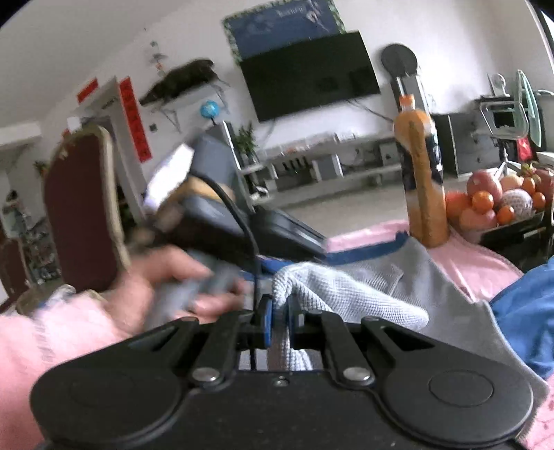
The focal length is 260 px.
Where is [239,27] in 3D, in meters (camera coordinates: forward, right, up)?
(1.956, -0.439, 2.162)

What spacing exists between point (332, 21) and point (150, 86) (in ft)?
6.783

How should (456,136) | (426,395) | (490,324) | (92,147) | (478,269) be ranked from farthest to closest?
(456,136)
(92,147)
(478,269)
(490,324)
(426,395)

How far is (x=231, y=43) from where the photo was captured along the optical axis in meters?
2.037

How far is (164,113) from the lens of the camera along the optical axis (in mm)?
2398

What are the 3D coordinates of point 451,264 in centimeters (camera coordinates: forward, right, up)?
(39.1, 30.2, -4.6)

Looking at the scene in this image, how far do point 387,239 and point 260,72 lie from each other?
90.54 inches

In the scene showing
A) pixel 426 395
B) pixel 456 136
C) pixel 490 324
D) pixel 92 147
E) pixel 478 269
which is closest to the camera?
pixel 426 395

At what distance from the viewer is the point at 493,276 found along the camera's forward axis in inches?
12.57

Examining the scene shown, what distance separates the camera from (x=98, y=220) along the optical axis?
0.523 meters

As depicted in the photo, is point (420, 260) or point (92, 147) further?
point (92, 147)

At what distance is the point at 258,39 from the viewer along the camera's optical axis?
2.003m

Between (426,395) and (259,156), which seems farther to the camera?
(259,156)

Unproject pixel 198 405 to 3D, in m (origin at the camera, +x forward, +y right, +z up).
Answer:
(0.046, -0.018, -0.036)

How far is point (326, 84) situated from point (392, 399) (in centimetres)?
257.7

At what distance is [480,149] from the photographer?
1740mm

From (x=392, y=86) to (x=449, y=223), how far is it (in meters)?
2.228

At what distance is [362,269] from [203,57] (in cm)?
273.5

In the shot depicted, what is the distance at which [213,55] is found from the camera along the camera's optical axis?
2099 millimetres

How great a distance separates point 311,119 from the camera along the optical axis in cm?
229.0

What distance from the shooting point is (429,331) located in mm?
282

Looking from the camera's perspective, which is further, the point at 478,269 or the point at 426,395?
the point at 478,269

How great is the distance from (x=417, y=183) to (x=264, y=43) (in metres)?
2.458
